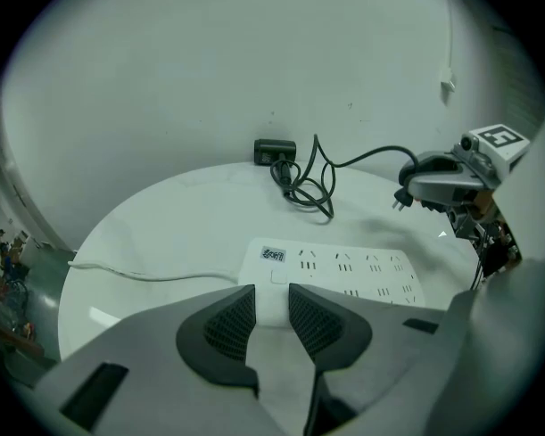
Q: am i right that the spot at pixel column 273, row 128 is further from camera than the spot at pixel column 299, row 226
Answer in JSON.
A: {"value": true}
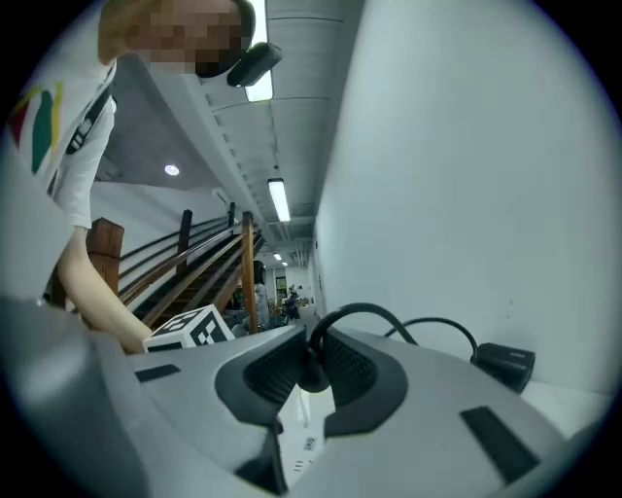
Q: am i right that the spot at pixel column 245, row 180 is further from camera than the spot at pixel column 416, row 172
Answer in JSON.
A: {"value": true}
